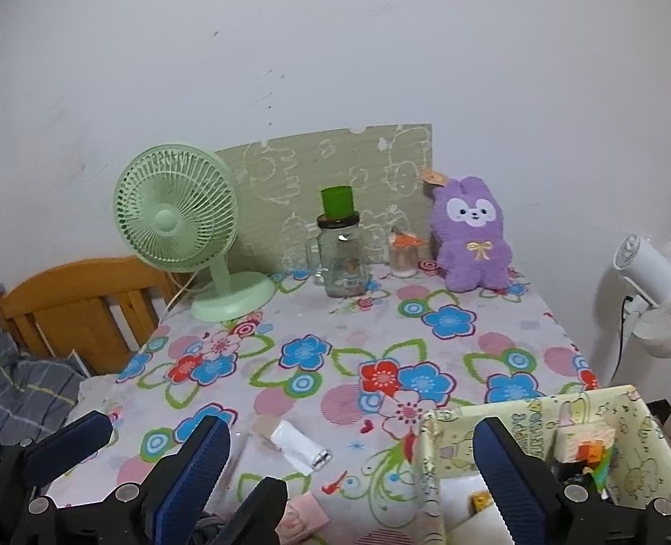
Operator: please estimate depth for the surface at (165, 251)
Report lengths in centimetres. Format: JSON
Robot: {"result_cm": 49.7}
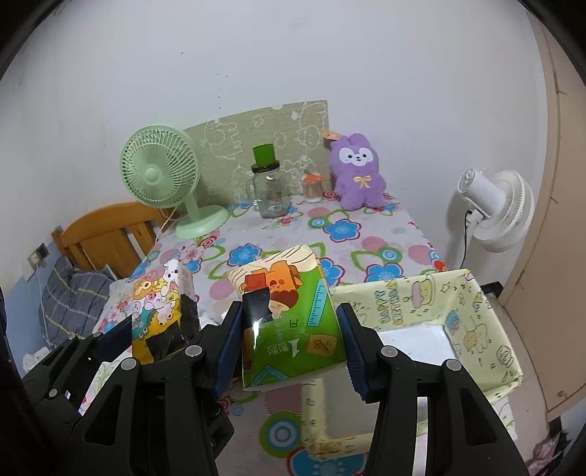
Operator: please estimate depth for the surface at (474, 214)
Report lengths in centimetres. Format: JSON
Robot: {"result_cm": 52.6}
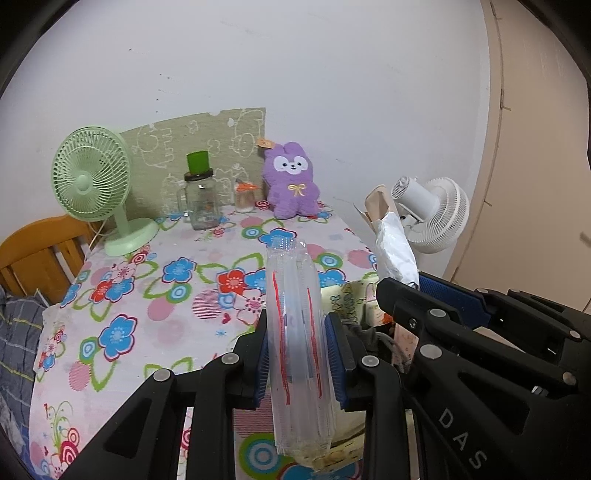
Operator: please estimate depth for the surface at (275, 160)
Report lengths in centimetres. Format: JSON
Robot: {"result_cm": 54.8}
